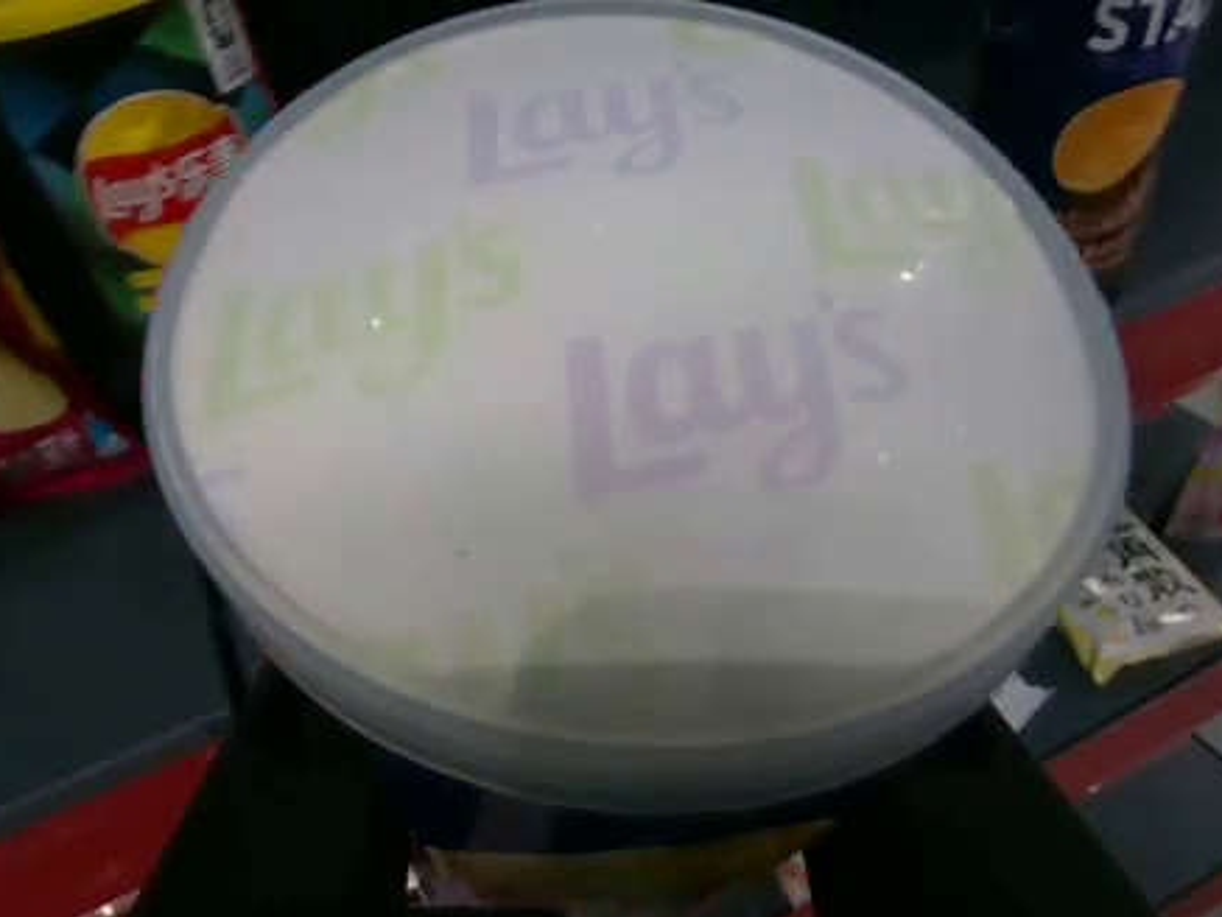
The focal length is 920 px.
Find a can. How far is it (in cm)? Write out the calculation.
Position in the image: (1089, 57)
Edge pixels: (977, 89), (1159, 146)
Size in pixels = √((1159 - 977)² + (146 - 89)²) = 191 px
True size ≈ 6.7 cm
Depth = focal length × true size / size in pixels = 920 × 6.7 / 191 = 32.3 cm
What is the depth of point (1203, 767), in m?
1.064
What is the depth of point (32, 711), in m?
0.326
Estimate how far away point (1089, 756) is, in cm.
70.1
